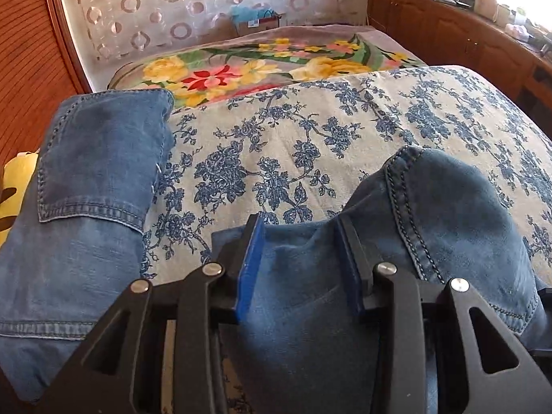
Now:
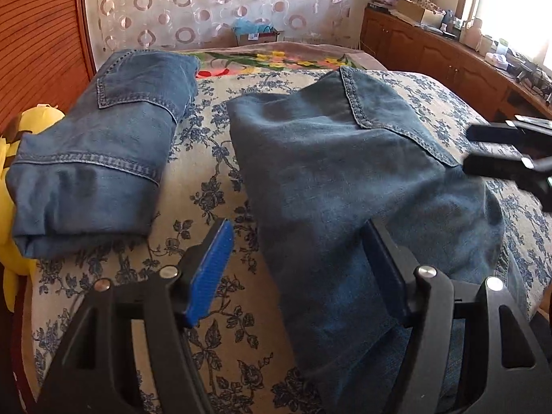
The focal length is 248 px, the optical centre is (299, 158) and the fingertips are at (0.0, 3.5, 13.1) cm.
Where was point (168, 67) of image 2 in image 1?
[116, 130]
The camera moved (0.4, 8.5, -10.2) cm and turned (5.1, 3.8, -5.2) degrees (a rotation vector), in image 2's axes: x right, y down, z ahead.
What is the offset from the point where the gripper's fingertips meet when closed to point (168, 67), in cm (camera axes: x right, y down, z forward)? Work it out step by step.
In image 1: (116, 130)
Lens distortion: too large to triangulate
Depth by eye: about 24.5 cm
Right of the camera: about -15.2 cm
Down from the camera: about -10.6 cm
From the fingertips = (right, down, depth) - fingertips = (-15.2, -10.6, 24.5) - (0.0, 3.5, 13.1) = (-15.2, -14.1, 11.4) cm
Between the fingers? no
